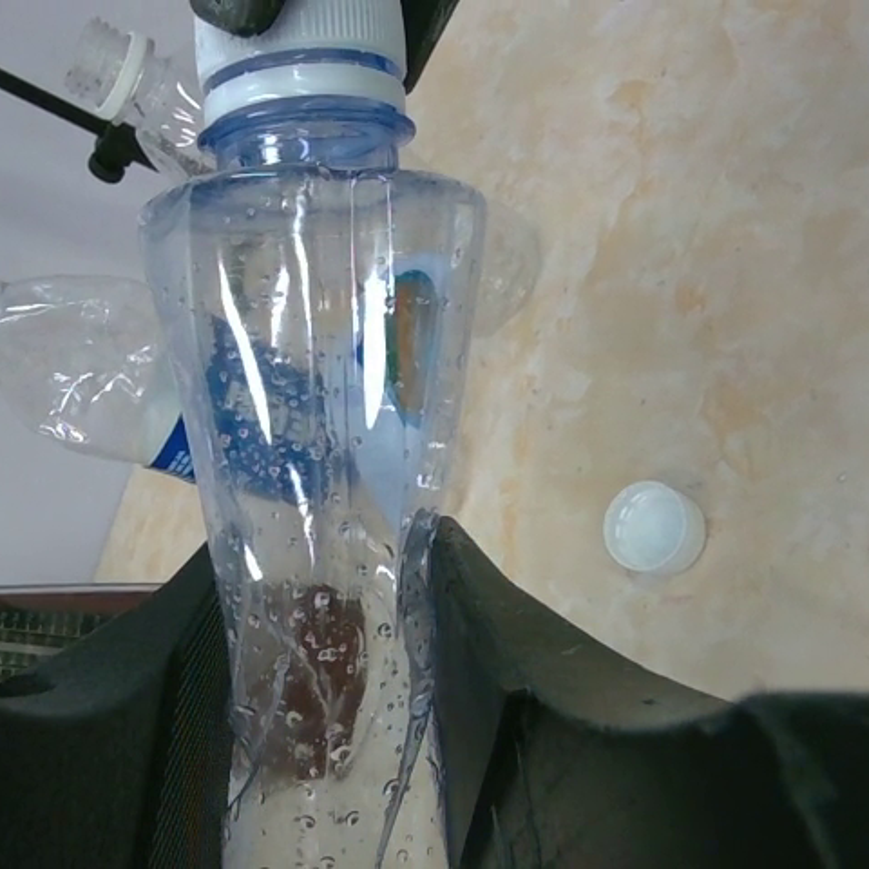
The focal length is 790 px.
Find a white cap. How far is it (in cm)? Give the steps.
Pixel: (267, 85)
Edges: (198, 65), (404, 51)
Apparent span = √((404 − 198)² + (65 − 51)²) = 206 px
Actual span ≈ 2.9 cm
Depth = focal length × actual span ÷ apparent span = 790 × 2.9 ÷ 206 = 11.1 cm
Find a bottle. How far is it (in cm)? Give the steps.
Pixel: (58, 330)
Edges: (44, 435), (85, 278)
Apparent span = √((85 − 44)² + (435 − 278)²) = 162 px
Actual span ≈ 5.7 cm
Depth = focal length × actual span ÷ apparent span = 790 × 5.7 ÷ 162 = 27.8 cm
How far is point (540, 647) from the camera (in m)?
0.087
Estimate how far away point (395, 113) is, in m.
0.111
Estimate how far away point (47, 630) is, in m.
0.326
